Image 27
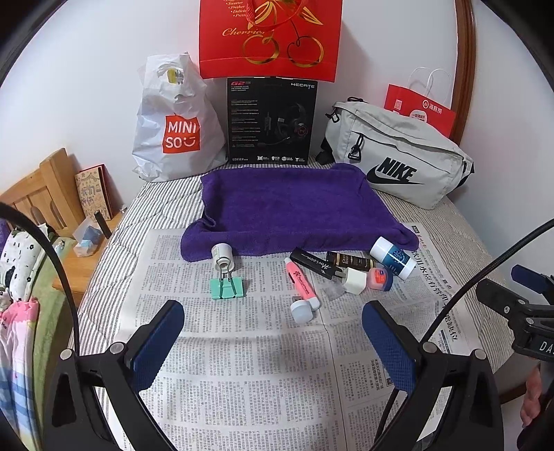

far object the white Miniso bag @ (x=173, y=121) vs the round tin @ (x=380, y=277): The white Miniso bag.
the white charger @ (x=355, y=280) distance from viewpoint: 260 mm.
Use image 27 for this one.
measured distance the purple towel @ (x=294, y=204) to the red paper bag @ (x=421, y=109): 481 mm.
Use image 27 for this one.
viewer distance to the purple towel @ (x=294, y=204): 404 mm.
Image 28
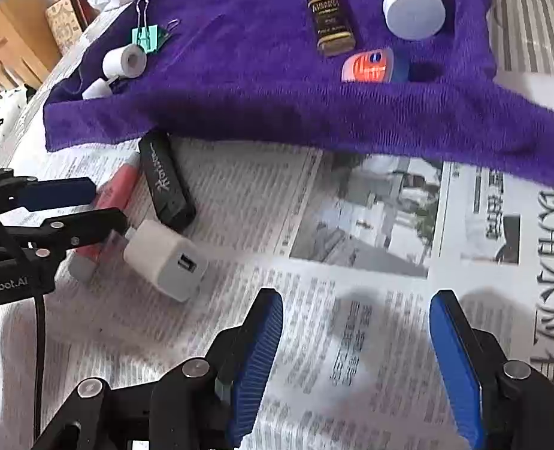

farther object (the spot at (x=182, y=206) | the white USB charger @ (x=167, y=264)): The spot at (x=182, y=206).
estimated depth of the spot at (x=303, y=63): 214 mm.
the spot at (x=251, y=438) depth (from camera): 126 mm.
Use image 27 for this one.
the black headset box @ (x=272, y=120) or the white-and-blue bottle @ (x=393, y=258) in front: The white-and-blue bottle.
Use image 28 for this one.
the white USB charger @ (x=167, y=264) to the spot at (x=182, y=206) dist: 38 mm.
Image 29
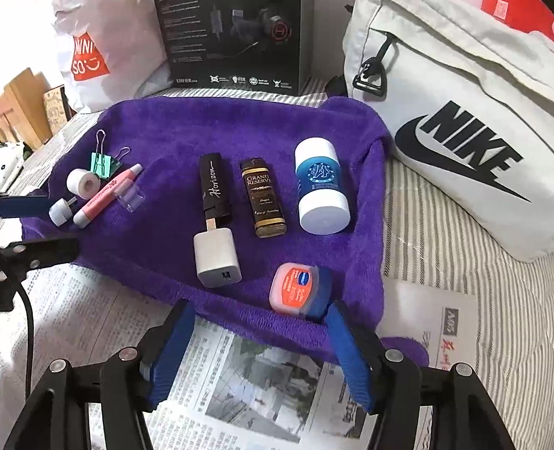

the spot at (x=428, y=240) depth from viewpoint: 194 mm.
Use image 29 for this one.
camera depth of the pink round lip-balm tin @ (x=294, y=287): 146 mm.
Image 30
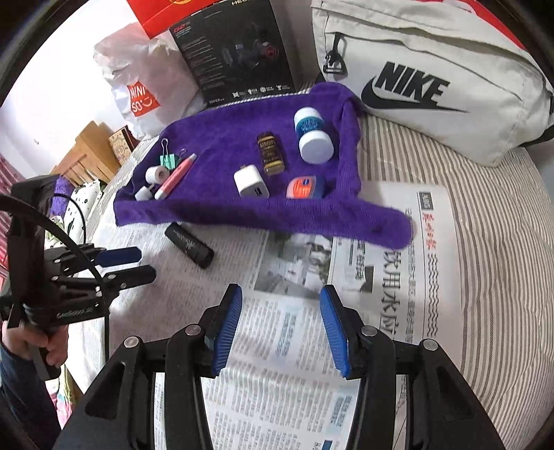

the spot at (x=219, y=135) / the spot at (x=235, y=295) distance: 297 mm.
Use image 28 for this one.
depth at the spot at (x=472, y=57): 129 mm.
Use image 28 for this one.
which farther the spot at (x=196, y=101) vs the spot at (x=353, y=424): The spot at (x=196, y=101).
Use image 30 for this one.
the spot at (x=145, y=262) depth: 227 mm.
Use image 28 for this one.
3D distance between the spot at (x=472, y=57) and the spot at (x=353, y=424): 155 mm.
